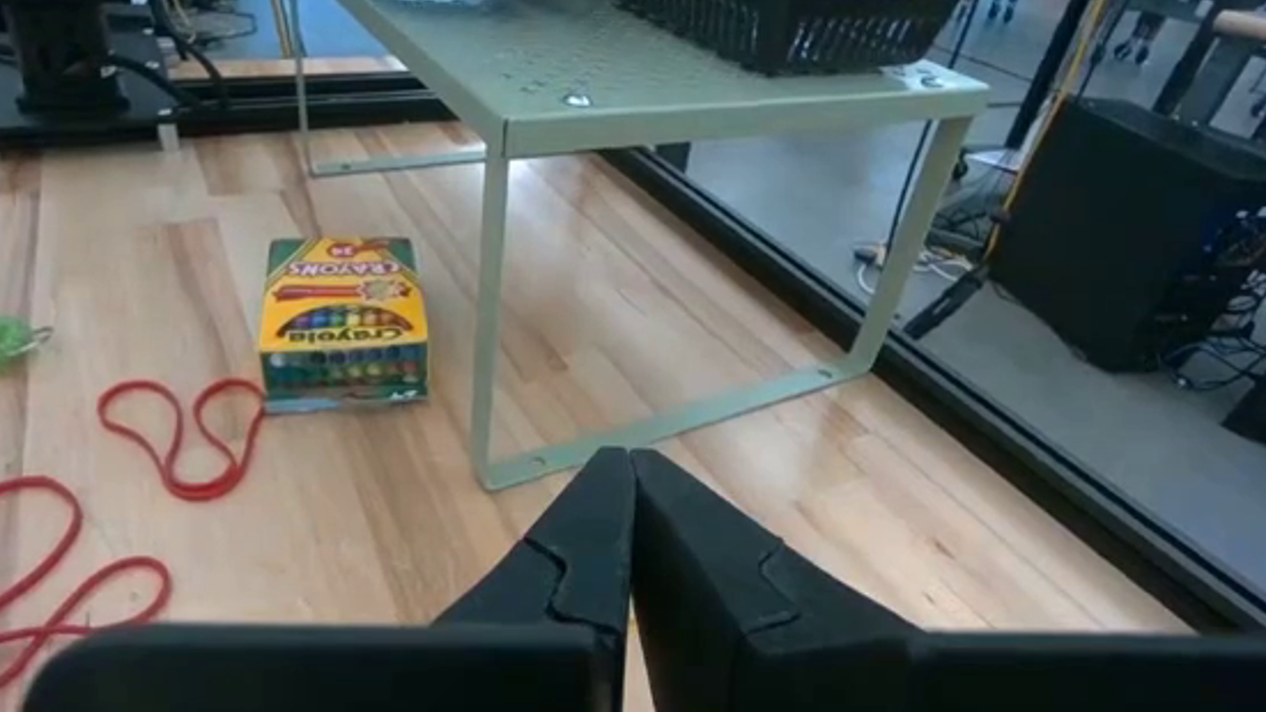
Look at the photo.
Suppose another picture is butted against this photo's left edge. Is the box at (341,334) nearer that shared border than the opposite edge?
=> yes
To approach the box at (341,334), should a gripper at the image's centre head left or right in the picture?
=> left
